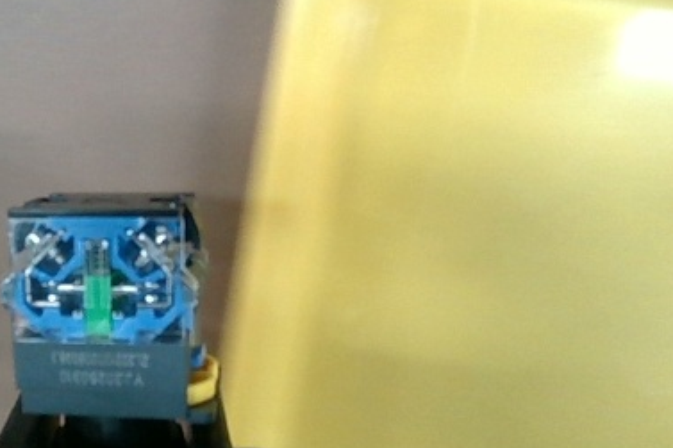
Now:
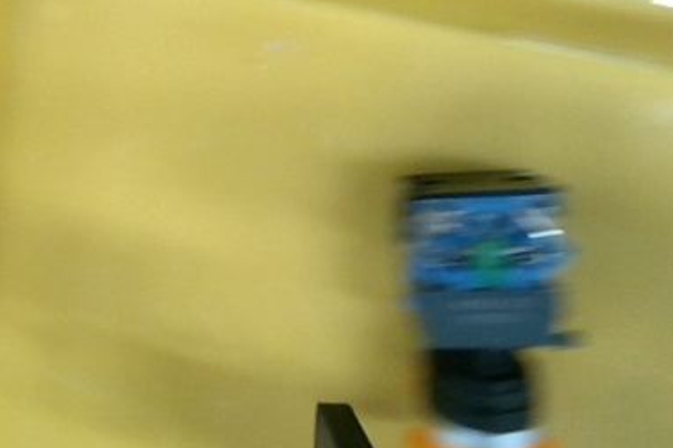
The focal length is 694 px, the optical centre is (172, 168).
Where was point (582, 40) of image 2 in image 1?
out of view
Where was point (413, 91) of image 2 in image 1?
out of view
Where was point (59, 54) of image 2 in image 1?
[423, 68]
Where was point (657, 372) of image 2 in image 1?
out of view
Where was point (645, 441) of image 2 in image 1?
out of view
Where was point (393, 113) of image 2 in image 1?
out of view
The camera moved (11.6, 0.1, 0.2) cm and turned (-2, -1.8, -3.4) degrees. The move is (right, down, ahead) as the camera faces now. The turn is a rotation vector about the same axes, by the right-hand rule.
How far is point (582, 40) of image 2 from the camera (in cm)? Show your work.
Same point in image 1: out of view, so can't triangulate
Depth ≈ 17.2 cm
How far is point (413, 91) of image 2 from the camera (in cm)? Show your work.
Same point in image 1: out of view, so can't triangulate
Depth ≈ 18.6 cm
